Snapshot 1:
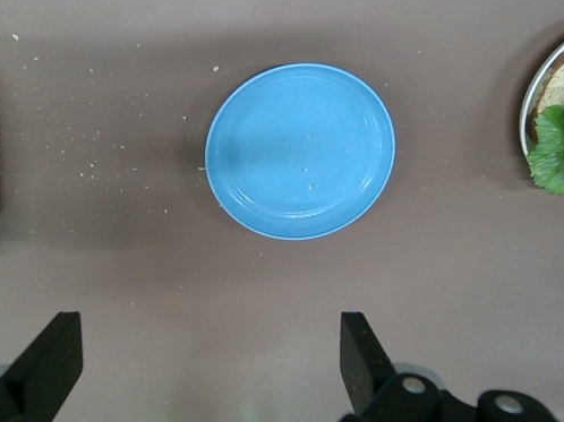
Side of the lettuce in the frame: right.
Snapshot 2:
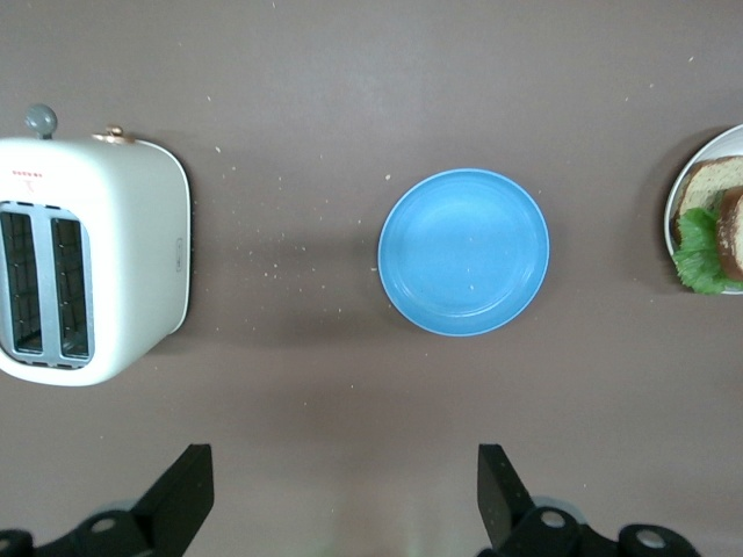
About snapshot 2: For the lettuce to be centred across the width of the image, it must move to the left.
